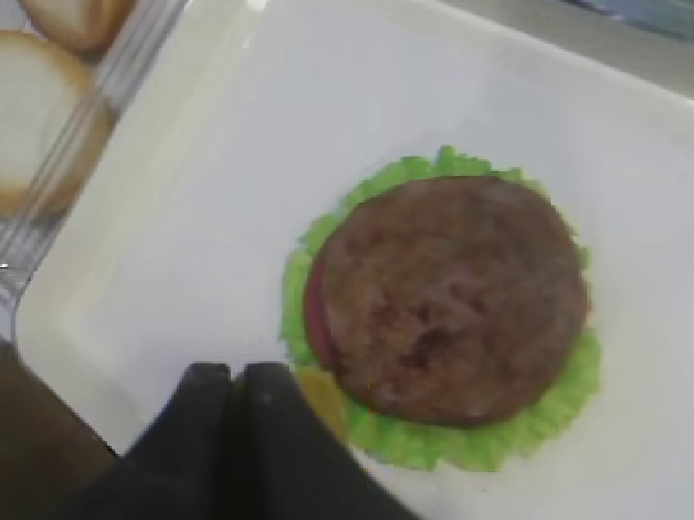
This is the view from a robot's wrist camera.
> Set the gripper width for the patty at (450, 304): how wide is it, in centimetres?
9.9 cm
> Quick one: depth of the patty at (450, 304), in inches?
10.8 in
